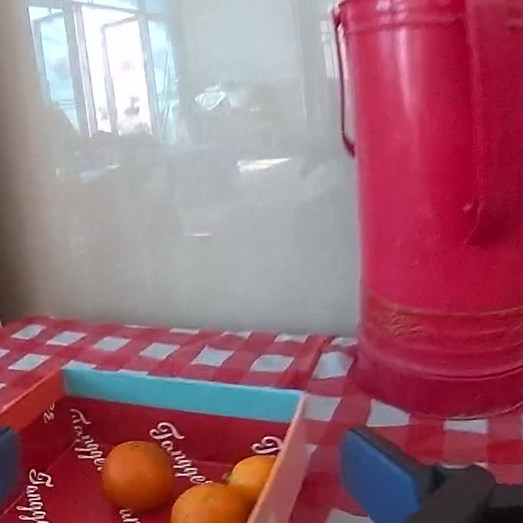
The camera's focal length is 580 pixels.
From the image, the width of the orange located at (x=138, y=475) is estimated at 1.6 in.
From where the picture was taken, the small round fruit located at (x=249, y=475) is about 11.4 in away.
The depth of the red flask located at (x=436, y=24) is 11.3 in.
